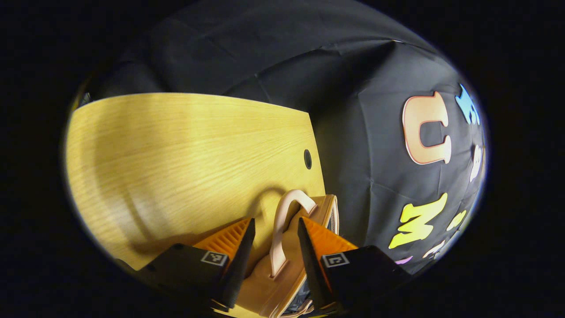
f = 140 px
Q: counter visible? Answer yes or no.
A: Yes
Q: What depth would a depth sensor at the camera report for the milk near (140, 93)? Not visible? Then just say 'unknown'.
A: unknown
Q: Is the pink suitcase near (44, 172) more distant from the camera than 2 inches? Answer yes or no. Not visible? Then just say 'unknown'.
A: unknown
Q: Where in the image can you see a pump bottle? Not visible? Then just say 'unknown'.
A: unknown
